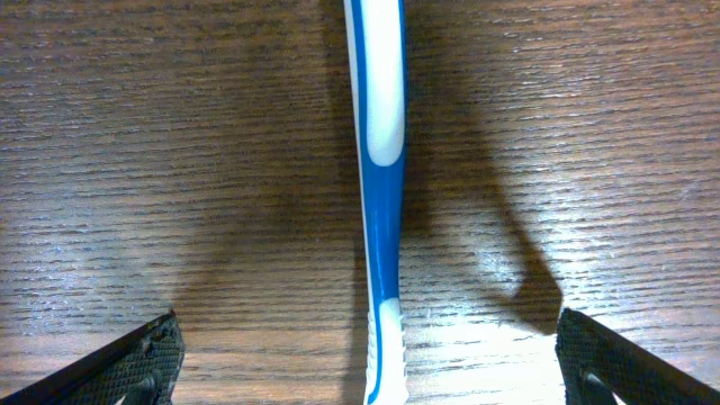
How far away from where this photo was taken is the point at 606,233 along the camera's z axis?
90mm

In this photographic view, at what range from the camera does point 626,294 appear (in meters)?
0.10

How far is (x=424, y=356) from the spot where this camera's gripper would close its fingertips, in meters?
0.02

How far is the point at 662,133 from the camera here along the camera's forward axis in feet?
0.27

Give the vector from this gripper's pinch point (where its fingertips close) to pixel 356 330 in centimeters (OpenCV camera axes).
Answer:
(0.0, 0.0, 0.4)

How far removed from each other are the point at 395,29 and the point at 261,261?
2.38 inches

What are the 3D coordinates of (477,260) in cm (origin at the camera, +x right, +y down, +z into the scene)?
(3.0, 1.5, 9.2)

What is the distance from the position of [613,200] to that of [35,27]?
0.13m

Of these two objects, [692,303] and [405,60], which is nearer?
[405,60]

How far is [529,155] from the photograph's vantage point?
0.272 feet

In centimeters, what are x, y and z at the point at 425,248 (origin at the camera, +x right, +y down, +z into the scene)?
(1.7, 1.2, 9.0)

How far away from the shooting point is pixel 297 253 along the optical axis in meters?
0.09

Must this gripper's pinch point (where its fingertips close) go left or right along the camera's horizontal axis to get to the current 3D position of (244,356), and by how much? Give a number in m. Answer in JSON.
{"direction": "left", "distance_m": 0.031}

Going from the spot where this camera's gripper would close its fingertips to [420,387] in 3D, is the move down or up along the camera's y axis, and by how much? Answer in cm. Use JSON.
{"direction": "down", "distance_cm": 2.0}

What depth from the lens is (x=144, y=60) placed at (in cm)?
7.3

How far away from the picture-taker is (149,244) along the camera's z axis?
0.09 m

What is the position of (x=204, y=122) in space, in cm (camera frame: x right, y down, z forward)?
(-3.3, -1.7, 7.8)

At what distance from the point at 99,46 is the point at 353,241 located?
6.7cm

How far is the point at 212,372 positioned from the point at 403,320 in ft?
0.18

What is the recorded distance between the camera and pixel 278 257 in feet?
0.29

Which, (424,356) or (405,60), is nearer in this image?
(405,60)

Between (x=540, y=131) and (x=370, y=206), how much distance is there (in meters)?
0.04

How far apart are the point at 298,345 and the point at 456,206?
0.06 metres

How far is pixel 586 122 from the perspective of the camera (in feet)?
0.26
